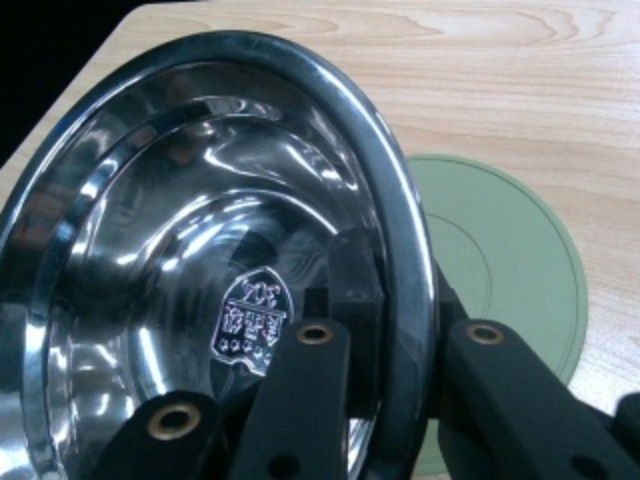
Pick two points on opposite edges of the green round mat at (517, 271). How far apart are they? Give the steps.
Real size ≈ 12.0 cm
Opposite edges: (445, 156), (575, 363)
Size in pixels = √((575 − 445)² + (363 − 156)²) = 244 px
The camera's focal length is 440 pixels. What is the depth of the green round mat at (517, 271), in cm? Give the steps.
Depth = focal length × real size ÷ size in pixels = 440 × 12.0 ÷ 244 = 21.6 cm
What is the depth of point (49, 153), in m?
0.16
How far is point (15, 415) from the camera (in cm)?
14.6
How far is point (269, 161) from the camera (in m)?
0.16
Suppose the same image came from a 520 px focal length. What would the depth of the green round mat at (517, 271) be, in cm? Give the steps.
Depth = focal length × real size ÷ size in pixels = 520 × 12.0 ÷ 244 = 25.6 cm
